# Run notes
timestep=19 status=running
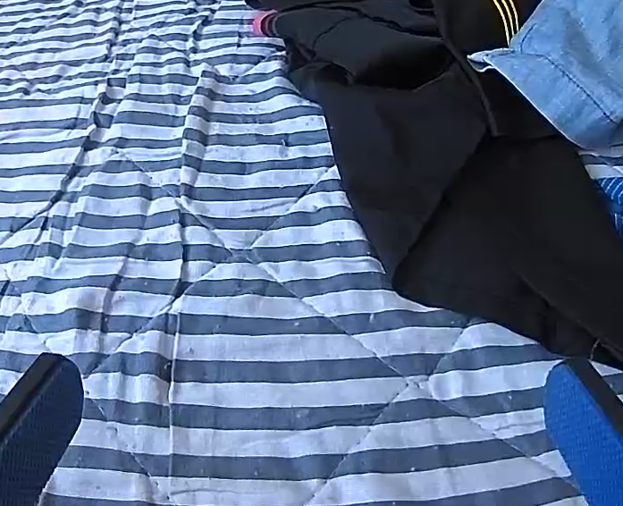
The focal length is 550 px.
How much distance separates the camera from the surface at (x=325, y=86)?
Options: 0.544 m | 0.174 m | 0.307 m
0.307 m
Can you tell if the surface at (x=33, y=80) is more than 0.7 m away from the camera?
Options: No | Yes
No
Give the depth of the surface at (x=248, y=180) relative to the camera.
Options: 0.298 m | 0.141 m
0.298 m
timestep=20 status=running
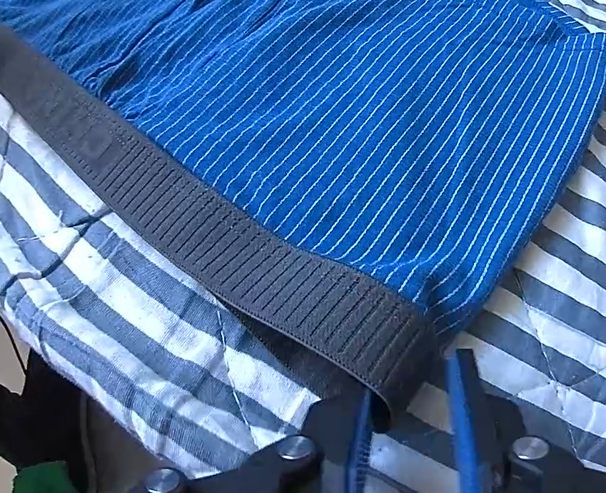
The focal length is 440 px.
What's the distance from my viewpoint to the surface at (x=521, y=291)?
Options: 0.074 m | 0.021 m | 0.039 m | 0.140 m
0.140 m
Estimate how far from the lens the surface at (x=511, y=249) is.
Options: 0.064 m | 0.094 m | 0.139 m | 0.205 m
0.139 m
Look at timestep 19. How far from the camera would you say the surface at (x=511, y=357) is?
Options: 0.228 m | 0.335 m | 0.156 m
0.228 m
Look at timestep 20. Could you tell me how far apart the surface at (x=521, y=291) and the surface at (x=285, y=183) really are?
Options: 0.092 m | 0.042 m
0.092 m
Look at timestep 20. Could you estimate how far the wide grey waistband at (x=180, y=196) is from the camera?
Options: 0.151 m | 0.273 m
0.151 m
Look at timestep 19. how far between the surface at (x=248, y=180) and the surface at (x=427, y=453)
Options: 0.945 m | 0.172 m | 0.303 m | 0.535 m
0.172 m
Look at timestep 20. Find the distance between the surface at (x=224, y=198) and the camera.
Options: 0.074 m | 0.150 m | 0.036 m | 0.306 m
0.150 m
